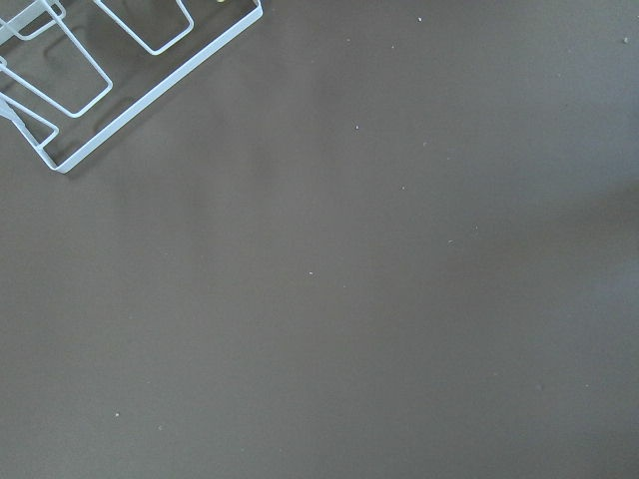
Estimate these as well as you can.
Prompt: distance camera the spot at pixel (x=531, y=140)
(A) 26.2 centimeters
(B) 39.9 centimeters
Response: (B)

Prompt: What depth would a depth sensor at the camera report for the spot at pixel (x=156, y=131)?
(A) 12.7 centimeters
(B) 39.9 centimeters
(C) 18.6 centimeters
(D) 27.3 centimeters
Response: (B)

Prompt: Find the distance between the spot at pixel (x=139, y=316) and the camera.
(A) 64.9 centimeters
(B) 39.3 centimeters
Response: (B)

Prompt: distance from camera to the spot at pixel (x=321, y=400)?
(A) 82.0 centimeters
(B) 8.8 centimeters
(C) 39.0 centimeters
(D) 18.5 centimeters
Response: (C)

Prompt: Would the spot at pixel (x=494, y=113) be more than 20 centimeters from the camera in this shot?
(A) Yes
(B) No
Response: (A)

